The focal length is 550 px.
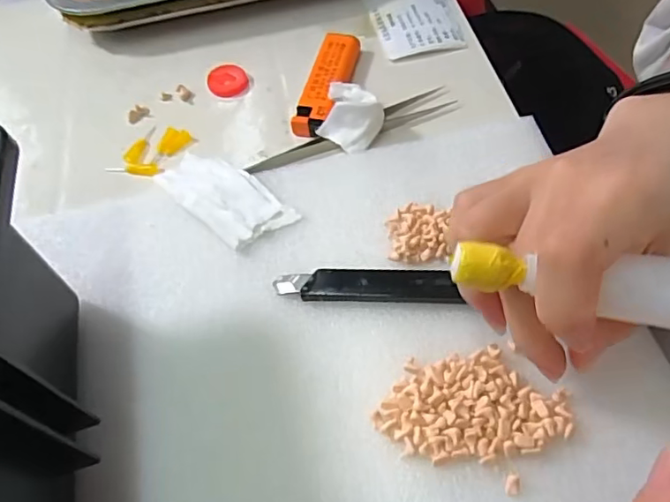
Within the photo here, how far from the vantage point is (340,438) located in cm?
22.8

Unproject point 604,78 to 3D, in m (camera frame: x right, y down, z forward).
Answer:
(0.340, -0.217, 0.665)

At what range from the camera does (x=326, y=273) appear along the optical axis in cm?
26.2

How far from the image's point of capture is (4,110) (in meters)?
0.370

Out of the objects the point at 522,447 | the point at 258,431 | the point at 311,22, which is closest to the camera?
the point at 522,447

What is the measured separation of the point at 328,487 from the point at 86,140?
25.2 cm

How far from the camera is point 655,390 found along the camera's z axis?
21.1cm

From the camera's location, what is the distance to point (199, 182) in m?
0.303

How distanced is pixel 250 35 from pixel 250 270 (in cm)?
19.3

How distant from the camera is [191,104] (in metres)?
0.350

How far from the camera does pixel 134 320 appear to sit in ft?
0.864

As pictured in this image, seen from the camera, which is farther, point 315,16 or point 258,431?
point 315,16

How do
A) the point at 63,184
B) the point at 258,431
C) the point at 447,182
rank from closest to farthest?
the point at 258,431 < the point at 447,182 < the point at 63,184

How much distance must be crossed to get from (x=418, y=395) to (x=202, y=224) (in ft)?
0.457

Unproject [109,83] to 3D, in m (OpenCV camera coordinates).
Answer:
(-0.147, -0.110, 0.370)

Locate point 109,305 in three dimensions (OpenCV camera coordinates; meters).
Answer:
(-0.107, 0.026, 0.271)

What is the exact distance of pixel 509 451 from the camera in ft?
0.687

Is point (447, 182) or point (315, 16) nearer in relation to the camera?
point (447, 182)

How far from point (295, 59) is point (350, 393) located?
9.11 inches

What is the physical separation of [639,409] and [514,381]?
0.161 feet

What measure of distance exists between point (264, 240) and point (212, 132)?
94mm

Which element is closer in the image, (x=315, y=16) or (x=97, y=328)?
(x=97, y=328)

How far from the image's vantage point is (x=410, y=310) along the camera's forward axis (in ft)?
0.827
